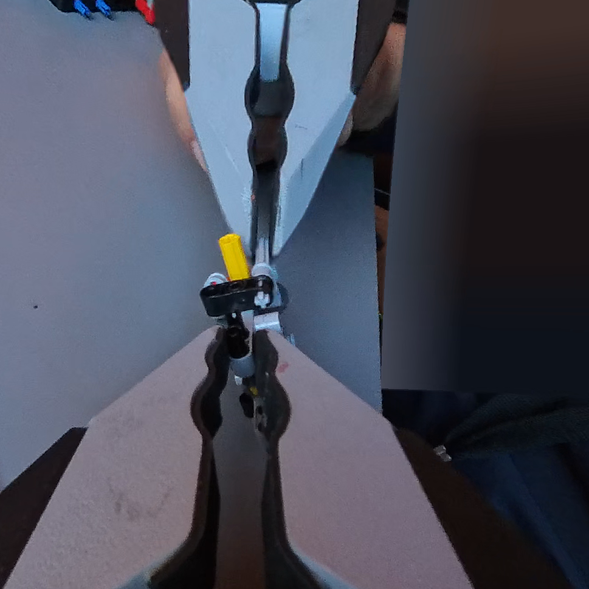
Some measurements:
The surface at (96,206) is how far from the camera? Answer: around 226 mm
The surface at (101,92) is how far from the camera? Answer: around 282 mm
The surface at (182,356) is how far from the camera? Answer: around 114 mm
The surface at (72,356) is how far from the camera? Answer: around 171 mm
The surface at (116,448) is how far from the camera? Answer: around 83 mm
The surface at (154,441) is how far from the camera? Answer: around 86 mm
